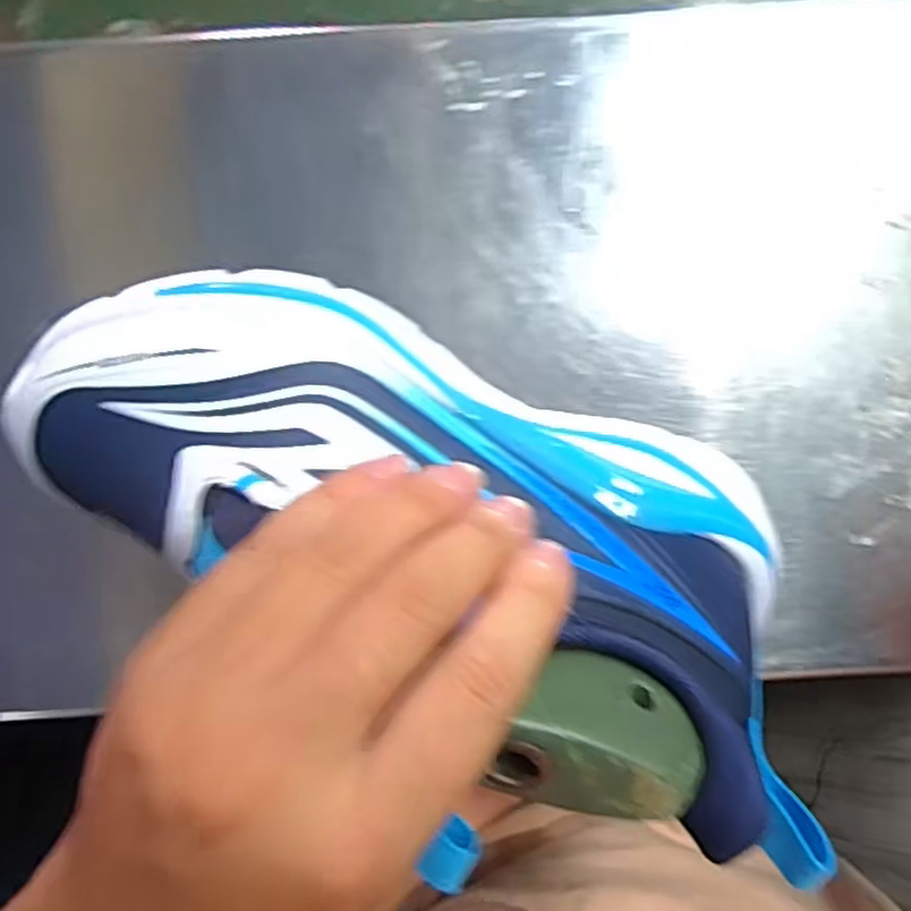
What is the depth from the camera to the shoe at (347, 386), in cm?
20.9
